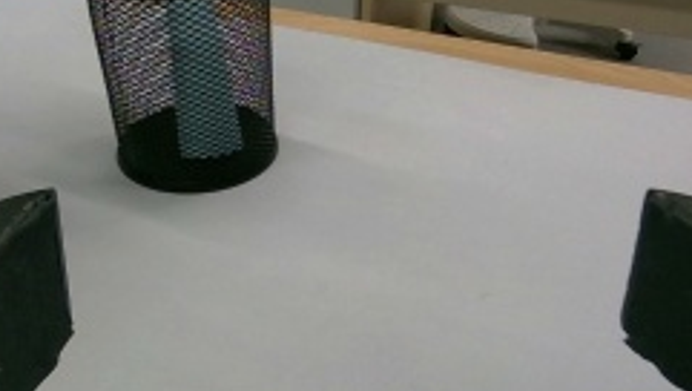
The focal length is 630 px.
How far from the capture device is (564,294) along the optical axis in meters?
0.247

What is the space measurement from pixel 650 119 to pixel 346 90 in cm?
17.6

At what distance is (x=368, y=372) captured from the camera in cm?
21.0

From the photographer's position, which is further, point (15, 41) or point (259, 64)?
point (15, 41)

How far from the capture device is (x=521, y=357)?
22.0 cm

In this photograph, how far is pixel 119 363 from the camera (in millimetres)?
206

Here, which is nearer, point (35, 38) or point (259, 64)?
point (259, 64)

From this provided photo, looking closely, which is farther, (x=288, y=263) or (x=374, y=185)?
(x=374, y=185)

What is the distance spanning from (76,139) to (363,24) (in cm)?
29.3

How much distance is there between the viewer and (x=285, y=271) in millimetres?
249

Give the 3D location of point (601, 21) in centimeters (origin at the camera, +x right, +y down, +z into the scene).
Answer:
(54.2, -37.2, 137.3)

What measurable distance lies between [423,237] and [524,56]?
0.275 metres

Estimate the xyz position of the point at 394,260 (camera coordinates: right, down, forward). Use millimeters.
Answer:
(19, 26, 259)

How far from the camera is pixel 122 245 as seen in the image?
0.842ft

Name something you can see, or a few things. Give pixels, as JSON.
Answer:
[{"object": "mesh cup", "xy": [193, 70]}]

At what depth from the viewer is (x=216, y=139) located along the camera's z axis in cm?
28.2

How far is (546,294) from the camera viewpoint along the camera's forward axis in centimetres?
24.6

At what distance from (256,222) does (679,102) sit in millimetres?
273
